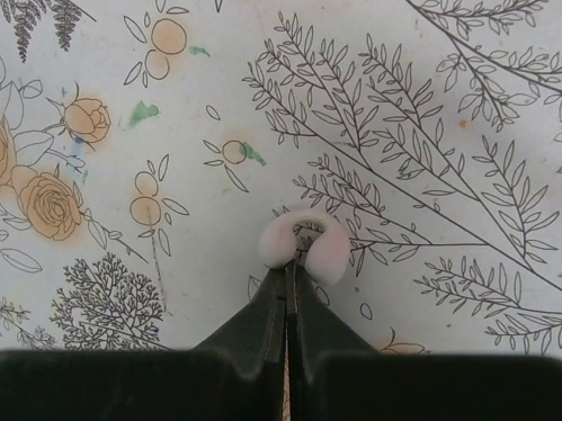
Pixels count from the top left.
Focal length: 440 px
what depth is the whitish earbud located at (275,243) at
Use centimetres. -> The whitish earbud located at (275,243) sits about 14.5 cm away.
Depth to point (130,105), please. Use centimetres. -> Roughly 15.5 cm.
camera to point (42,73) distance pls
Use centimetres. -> It's 16.3 cm away.
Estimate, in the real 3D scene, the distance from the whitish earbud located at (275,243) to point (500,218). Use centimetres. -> I get 7.0 cm.
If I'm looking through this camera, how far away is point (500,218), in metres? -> Roughly 0.130 m from the viewpoint.
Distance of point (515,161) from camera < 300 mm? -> Yes
